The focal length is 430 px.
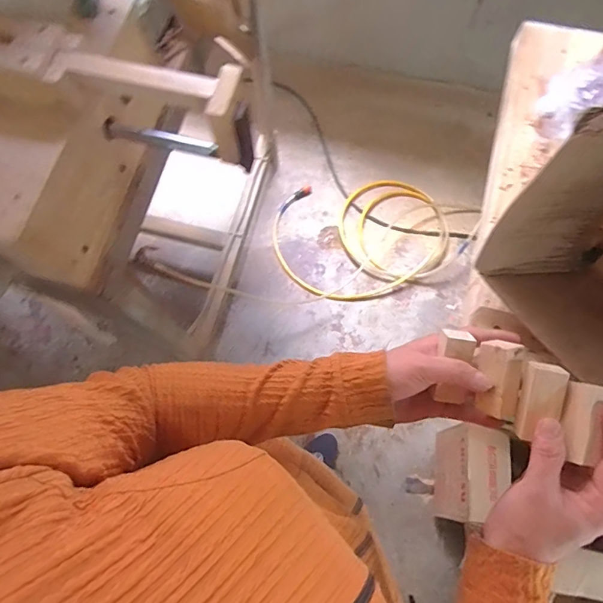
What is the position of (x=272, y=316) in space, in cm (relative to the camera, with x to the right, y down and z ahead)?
(-9.8, 4.9, 145.3)

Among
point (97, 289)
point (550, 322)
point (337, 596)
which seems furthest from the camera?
point (97, 289)

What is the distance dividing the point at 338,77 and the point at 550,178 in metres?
1.398

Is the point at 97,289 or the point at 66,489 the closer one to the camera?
the point at 66,489

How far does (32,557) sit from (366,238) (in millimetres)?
1417

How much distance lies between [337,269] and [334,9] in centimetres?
85.8

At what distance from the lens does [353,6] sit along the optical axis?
143.6cm

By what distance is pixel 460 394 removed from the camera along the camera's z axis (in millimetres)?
373

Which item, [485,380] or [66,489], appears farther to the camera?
[485,380]

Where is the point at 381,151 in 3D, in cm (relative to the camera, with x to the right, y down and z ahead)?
(32.1, -60.2, 173.2)

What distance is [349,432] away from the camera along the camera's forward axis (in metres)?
1.320

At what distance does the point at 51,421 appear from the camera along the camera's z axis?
25.1cm

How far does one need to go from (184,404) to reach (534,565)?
0.292 meters

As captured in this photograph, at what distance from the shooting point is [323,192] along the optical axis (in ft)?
5.180

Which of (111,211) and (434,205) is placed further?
(434,205)

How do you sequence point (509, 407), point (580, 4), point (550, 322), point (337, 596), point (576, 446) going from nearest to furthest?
point (337, 596) → point (576, 446) → point (509, 407) → point (550, 322) → point (580, 4)

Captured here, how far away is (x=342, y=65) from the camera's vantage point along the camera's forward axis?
1.560m

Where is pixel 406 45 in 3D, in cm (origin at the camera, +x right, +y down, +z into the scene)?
(37.2, -90.3, 152.7)

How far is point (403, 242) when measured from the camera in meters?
1.522

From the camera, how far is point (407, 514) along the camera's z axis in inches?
49.12

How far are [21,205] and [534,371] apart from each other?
53.1 cm

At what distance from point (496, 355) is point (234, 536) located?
24.5 centimetres

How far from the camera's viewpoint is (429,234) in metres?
1.514
